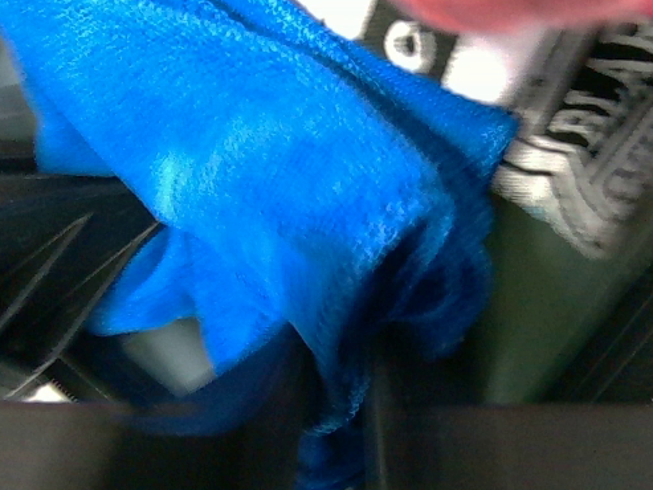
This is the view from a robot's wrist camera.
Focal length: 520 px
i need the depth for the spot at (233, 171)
11 cm
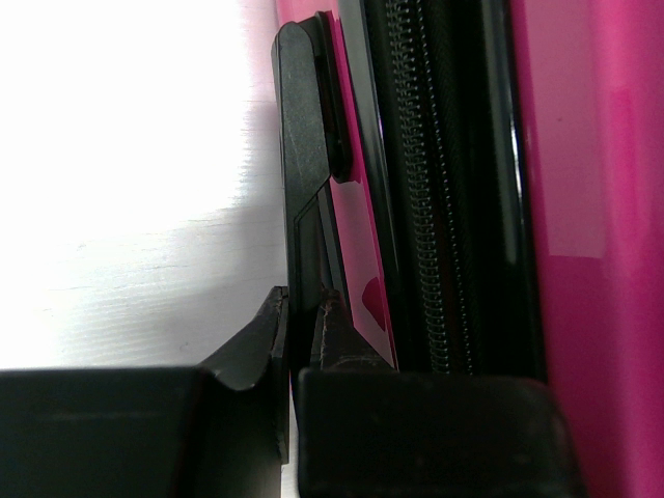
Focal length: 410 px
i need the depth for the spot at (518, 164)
8 cm
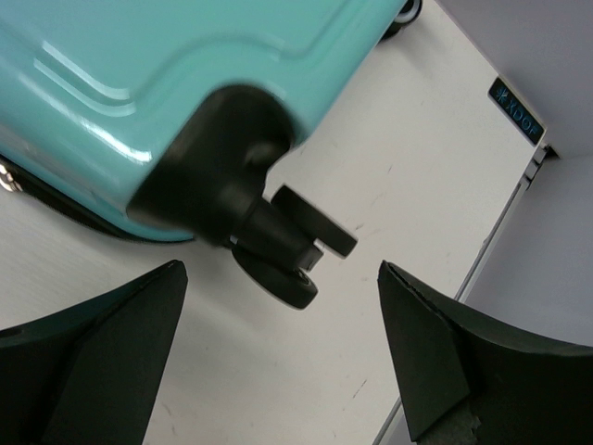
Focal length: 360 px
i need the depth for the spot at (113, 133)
14 cm
